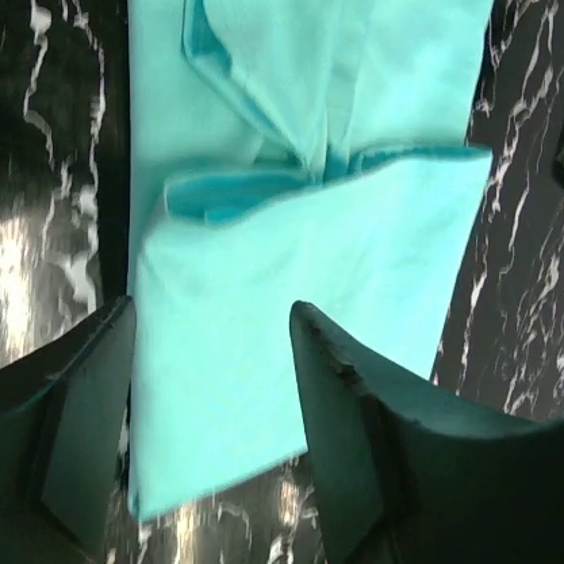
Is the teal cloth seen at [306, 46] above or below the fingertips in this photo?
The teal cloth seen at [306, 46] appears above the fingertips in the photo.
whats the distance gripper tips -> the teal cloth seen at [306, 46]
Something like 14 centimeters.
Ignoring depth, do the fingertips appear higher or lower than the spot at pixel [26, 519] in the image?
The fingertips are higher in the image.
